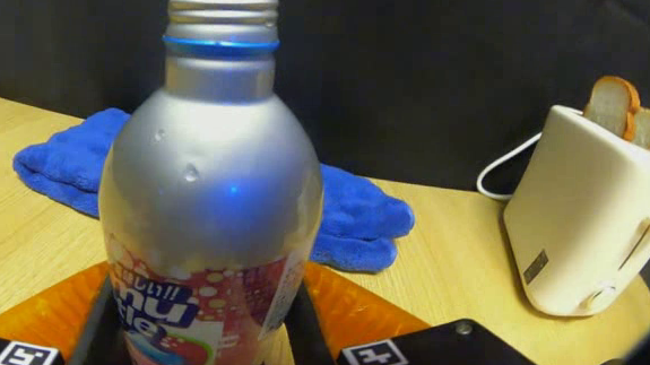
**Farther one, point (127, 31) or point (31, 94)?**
point (31, 94)

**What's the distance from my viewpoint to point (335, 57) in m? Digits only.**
0.333

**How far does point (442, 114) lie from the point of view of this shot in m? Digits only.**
0.376

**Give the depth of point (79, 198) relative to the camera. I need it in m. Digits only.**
0.230

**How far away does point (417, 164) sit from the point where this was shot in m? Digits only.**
0.418

